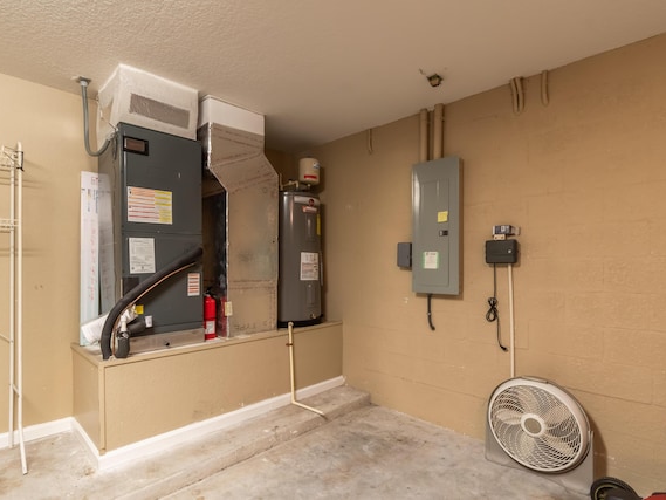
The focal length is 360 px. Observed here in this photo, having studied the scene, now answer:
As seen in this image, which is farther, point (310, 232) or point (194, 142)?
point (310, 232)

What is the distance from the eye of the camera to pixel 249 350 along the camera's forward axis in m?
2.69

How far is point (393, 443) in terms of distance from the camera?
256cm

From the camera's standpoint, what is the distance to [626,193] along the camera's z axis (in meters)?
2.07

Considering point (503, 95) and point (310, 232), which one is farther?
point (310, 232)

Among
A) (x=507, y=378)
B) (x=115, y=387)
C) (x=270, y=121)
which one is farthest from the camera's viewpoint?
(x=270, y=121)

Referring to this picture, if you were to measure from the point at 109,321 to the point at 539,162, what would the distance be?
287 centimetres

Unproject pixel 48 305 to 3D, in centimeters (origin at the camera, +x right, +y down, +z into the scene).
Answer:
(-197, 38, 241)

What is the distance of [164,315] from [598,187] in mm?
2835

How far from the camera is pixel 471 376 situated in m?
2.65

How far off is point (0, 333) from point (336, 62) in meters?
2.74

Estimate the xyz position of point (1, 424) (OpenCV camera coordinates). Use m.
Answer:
(-2.12, 1.11, 2.22)

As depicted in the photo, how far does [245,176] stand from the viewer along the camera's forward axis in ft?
9.17

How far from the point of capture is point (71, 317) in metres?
2.50

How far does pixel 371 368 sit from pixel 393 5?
2.74 m

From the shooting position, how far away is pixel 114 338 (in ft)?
7.07

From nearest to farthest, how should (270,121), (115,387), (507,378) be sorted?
(115,387)
(507,378)
(270,121)

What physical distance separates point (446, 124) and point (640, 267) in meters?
1.57

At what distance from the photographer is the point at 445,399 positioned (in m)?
2.78

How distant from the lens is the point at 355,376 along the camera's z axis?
3394 mm

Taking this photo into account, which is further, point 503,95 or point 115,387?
point 503,95

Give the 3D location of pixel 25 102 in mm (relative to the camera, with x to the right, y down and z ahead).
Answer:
(-2063, -988, 2332)

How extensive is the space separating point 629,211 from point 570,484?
5.17 feet
